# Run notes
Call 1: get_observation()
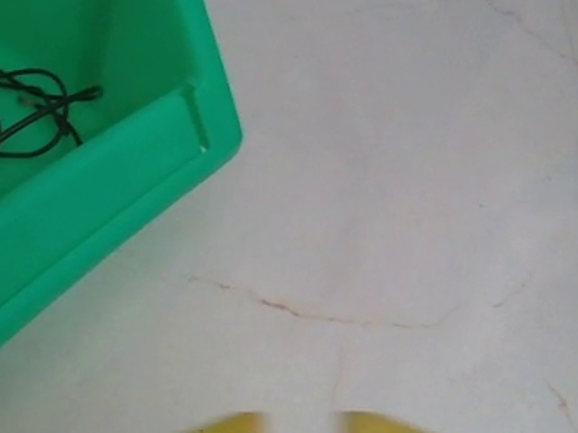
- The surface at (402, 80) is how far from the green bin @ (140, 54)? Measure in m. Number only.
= 0.140
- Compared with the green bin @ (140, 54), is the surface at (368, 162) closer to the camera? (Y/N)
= N.
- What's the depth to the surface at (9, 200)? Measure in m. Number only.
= 0.150
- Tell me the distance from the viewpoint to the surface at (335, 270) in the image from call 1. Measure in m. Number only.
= 0.228
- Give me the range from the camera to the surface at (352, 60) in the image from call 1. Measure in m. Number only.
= 0.293
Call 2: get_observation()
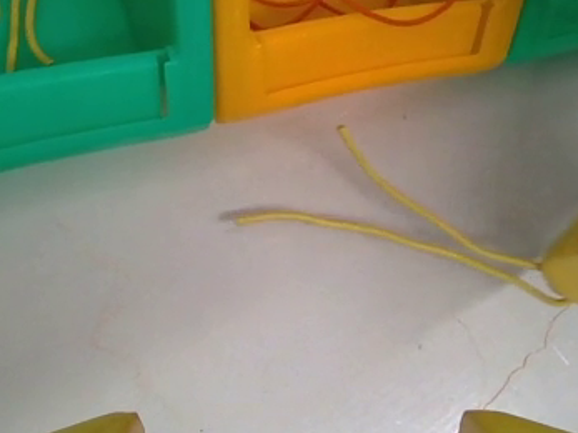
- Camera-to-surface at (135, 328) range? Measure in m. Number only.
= 0.215
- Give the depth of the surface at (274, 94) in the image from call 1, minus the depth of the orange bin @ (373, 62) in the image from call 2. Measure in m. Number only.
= 0.042
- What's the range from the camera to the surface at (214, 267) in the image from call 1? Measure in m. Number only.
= 0.213
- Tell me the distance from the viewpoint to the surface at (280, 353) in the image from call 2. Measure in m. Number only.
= 0.229
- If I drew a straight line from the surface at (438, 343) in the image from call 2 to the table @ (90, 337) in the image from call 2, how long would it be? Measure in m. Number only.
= 0.128
